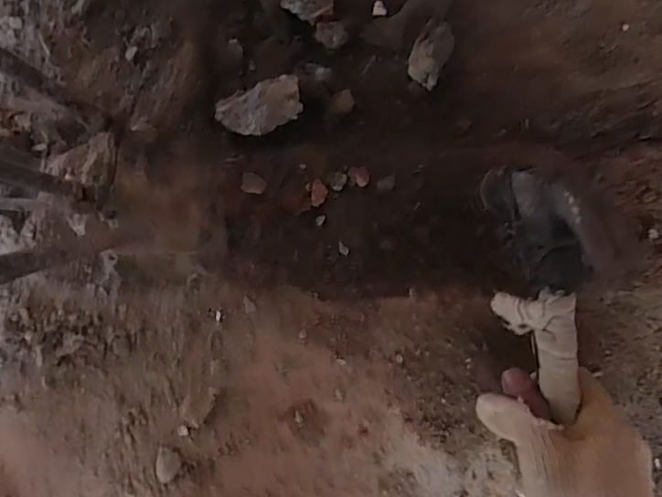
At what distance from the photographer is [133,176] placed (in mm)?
372

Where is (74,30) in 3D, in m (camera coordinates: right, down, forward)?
(-0.230, -0.195, 0.467)

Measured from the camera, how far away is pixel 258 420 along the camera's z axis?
0.421m

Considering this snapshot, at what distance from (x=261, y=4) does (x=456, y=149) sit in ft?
0.740

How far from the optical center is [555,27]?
46.9 cm

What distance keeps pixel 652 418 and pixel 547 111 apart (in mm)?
266

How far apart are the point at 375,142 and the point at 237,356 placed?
0.219 metres

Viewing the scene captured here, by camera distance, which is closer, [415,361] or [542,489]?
[542,489]

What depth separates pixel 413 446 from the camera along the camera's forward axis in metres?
0.413

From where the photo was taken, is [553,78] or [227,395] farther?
[553,78]

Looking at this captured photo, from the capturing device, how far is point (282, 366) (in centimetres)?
42.2

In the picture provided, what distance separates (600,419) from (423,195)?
21.0 cm

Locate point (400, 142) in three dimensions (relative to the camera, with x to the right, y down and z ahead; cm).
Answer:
(6.1, -9.3, 45.8)

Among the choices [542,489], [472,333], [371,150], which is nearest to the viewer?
[542,489]

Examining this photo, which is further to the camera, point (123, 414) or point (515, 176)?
point (123, 414)

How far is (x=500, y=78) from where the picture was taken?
18.38 inches

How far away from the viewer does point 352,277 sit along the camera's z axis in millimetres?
429

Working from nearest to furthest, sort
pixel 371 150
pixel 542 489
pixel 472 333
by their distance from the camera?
pixel 542 489
pixel 472 333
pixel 371 150

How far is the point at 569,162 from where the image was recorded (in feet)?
1.438

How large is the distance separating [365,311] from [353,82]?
213 millimetres

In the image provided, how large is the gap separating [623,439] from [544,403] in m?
0.049

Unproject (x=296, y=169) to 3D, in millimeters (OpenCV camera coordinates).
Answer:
(-29, -68, 447)

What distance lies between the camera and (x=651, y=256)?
16.18 inches
